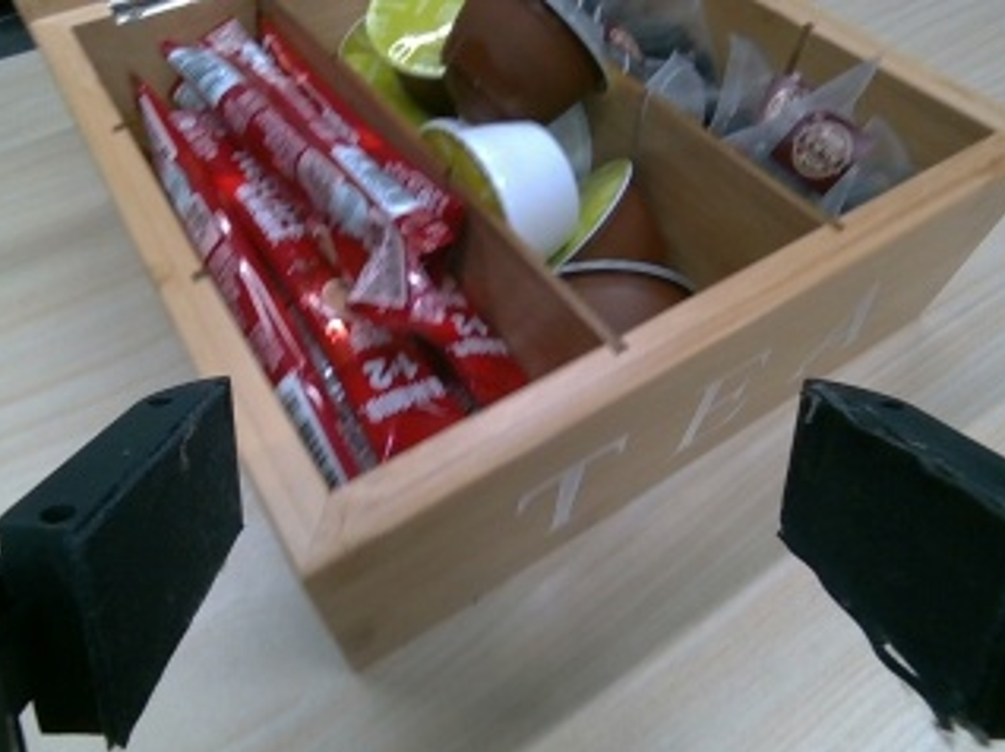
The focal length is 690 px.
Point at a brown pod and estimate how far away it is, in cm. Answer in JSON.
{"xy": [523, 55], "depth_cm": 19.1}
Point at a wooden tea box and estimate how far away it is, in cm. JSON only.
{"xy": [406, 541], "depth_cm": 13.3}
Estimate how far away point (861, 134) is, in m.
0.197
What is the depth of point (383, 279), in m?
0.147
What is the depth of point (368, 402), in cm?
15.8
